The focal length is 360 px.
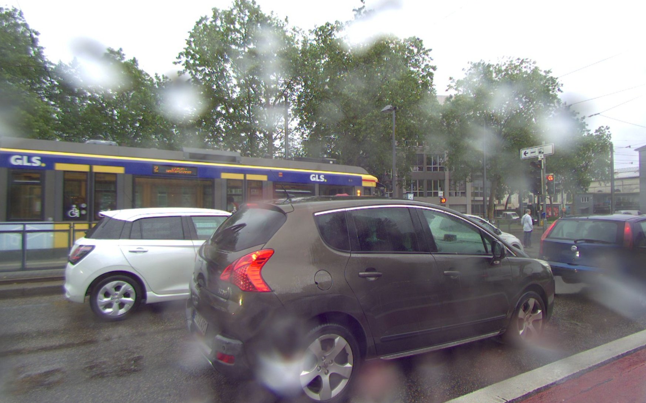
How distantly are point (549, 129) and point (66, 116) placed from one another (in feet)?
181

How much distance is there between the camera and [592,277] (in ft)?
19.1

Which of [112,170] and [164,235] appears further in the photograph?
[112,170]

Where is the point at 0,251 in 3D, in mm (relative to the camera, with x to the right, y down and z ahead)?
(-7757, 1152, 8879)

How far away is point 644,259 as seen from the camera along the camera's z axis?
5.71m

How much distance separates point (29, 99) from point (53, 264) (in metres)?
27.7

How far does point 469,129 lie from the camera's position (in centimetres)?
4445

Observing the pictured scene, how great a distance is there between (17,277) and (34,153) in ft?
13.1

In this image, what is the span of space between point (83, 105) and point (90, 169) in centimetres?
4173

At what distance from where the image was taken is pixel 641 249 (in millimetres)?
5712

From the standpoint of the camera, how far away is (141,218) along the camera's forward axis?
526 centimetres

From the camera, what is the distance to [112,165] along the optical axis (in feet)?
33.1

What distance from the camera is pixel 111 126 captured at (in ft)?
145

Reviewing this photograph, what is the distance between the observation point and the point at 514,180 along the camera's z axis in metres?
16.3

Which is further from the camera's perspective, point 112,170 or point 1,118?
point 1,118

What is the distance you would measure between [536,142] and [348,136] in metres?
18.1

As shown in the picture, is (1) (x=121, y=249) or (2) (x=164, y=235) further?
(2) (x=164, y=235)

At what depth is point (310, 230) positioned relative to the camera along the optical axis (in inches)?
112

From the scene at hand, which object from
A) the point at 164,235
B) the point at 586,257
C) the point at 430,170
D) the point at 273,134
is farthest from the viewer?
the point at 430,170

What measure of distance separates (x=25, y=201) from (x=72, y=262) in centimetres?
618

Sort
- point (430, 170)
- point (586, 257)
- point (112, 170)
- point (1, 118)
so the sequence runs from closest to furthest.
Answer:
1. point (586, 257)
2. point (112, 170)
3. point (1, 118)
4. point (430, 170)

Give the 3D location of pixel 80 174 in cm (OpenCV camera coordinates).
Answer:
(-643, -70, 978)

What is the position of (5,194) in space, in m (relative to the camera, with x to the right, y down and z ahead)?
(-7.67, -0.16, 8.95)
